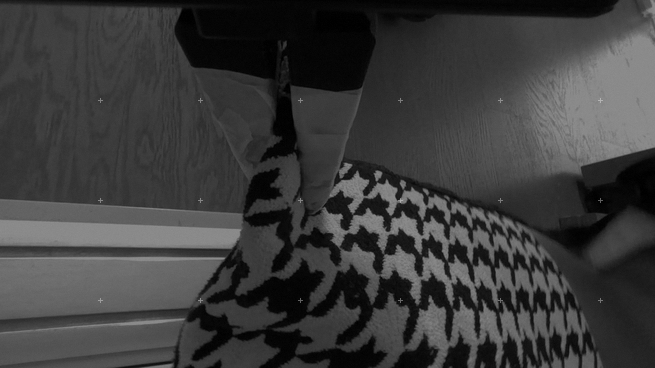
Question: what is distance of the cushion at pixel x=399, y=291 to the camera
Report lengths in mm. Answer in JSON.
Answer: {"value_mm": 128}

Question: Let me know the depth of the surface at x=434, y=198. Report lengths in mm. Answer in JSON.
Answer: {"value_mm": 184}

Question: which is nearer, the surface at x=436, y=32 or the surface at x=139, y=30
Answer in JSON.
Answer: {"value": "surface at x=139, y=30"}

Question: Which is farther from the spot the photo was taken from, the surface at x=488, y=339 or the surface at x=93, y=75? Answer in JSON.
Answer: {"value": "surface at x=93, y=75"}

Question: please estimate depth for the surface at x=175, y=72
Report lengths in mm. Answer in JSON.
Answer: {"value_mm": 348}

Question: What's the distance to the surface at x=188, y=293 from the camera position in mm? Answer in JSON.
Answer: {"value_mm": 240}

